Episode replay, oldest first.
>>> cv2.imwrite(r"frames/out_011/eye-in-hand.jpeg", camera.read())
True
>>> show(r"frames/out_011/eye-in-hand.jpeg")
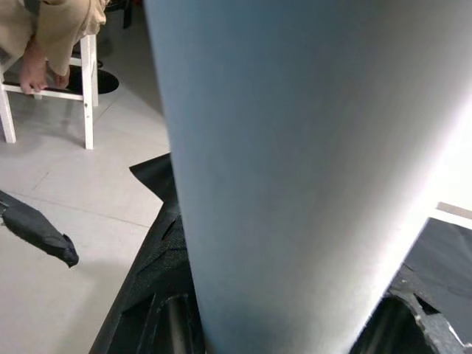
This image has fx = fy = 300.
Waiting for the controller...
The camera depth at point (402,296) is 0.06 m.
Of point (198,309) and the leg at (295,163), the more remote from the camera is point (198,309).
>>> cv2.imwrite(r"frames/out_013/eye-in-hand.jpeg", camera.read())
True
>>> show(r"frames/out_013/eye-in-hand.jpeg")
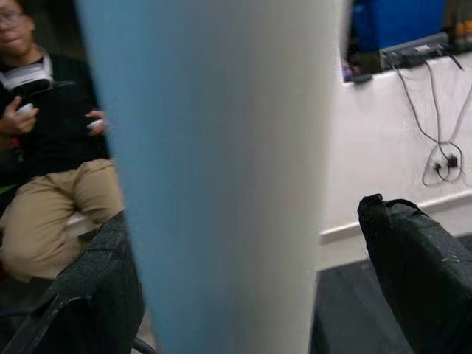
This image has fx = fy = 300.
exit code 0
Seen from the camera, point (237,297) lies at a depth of 0.06 m.
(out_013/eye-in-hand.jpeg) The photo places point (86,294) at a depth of 0.06 m.
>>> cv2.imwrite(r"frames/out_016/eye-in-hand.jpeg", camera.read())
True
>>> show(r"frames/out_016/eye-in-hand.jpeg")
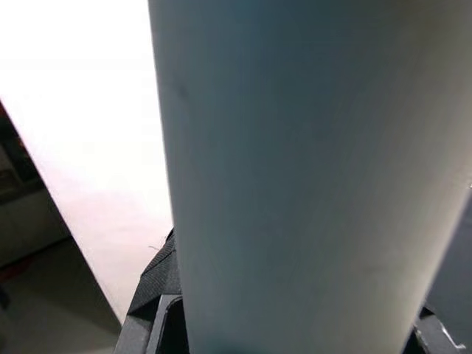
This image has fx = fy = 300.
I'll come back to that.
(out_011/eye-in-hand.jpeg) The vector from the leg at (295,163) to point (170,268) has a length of 0.04 m.
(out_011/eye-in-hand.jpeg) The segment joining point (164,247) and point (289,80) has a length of 0.05 m.
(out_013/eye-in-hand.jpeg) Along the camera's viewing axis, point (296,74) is 0.05 m out.
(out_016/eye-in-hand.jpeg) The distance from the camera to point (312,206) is 0.04 m.
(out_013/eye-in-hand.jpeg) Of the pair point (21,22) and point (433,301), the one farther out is point (21,22).
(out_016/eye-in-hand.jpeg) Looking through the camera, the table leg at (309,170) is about 0.04 m away.
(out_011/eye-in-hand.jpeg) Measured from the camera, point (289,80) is 0.04 m away.
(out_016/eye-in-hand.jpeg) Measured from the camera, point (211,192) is 0.05 m away.
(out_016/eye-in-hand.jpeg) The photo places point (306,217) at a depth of 0.04 m.
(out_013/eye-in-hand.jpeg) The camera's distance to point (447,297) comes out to 0.06 m.
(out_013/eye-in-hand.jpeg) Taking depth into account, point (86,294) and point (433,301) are 0.08 m apart.
